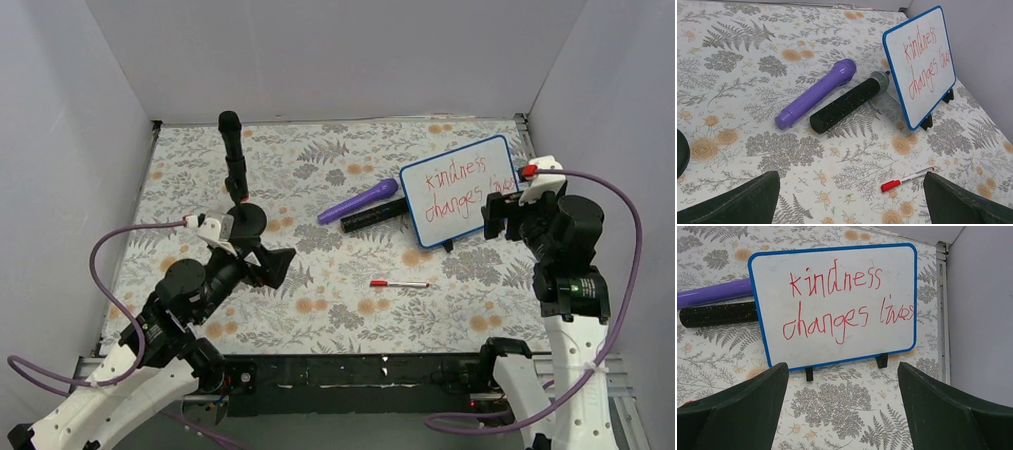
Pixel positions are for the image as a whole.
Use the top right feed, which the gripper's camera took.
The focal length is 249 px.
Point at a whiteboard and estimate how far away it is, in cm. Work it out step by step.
Position in the image: (922, 65)
Opposite edges: (909, 19), (931, 125)
Size in the image = √((931 − 909)² + (125 − 19)²) = 108 px
Physical size ≈ 23.4 cm
Distance from the camera = focal length × physical size / size in the image = 249 × 23.4 / 108 = 53.9 cm
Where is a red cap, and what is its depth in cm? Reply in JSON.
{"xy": [891, 185], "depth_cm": 46.0}
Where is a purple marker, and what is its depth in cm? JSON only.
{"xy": [816, 91], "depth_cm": 47.6}
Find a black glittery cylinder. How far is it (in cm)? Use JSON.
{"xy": [849, 103], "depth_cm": 49.3}
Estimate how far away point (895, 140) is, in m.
0.535
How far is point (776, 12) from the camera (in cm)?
61.1
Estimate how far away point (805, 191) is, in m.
0.400
